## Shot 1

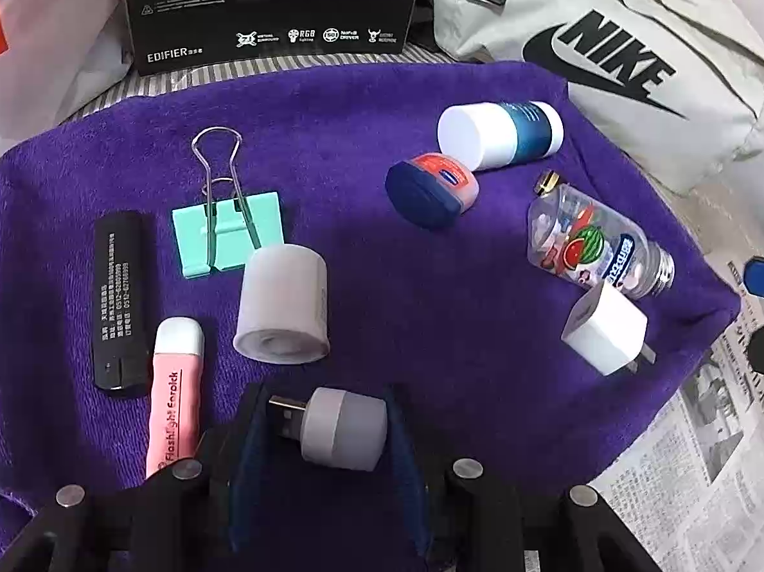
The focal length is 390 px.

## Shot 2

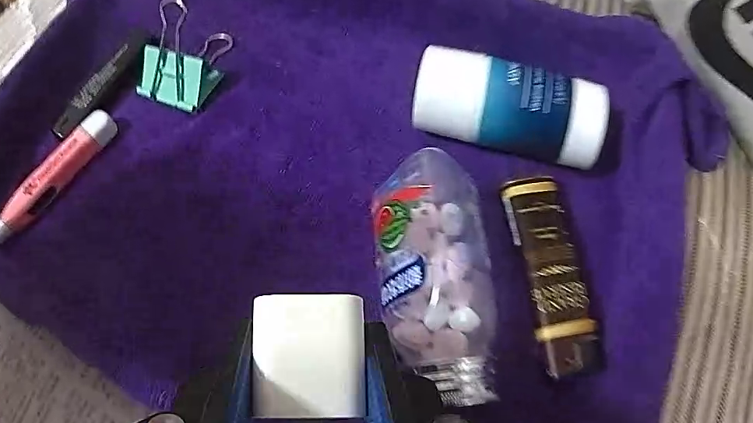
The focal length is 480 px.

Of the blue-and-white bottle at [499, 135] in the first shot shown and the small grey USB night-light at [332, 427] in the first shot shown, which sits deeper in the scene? The farther one is the blue-and-white bottle.
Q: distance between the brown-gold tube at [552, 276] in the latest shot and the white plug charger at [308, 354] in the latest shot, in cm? Straight line: 9.9 cm.
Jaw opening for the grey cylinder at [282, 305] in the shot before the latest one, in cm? Approximately 2.7 cm.
